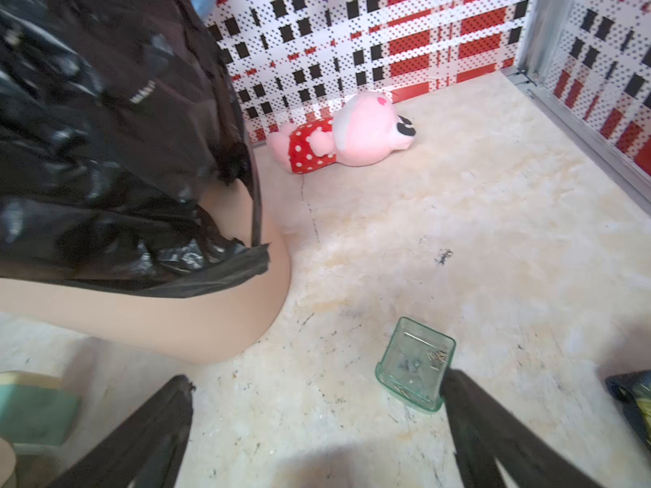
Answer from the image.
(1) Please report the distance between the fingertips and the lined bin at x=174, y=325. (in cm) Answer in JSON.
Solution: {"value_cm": 18.8}
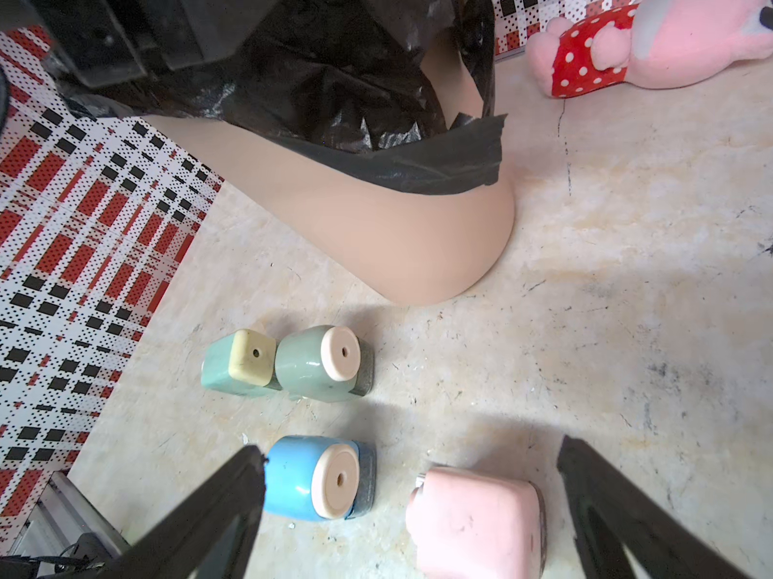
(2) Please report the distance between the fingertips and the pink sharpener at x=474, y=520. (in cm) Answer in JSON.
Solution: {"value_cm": 13.0}
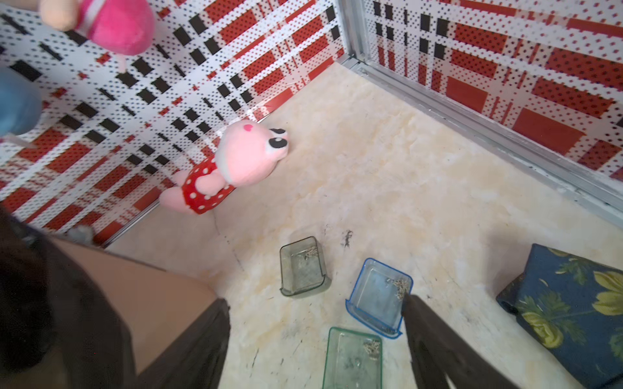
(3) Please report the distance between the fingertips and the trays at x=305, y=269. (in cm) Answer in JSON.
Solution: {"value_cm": 19.1}
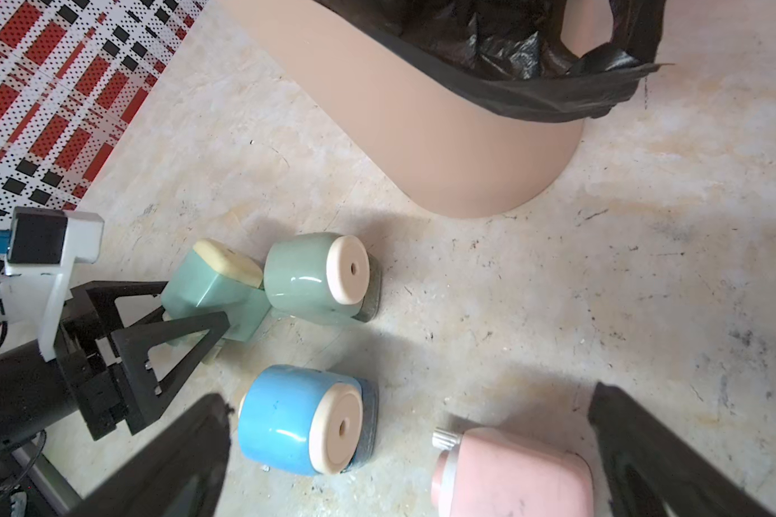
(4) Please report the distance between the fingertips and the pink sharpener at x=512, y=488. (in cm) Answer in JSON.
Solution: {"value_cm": 12.8}
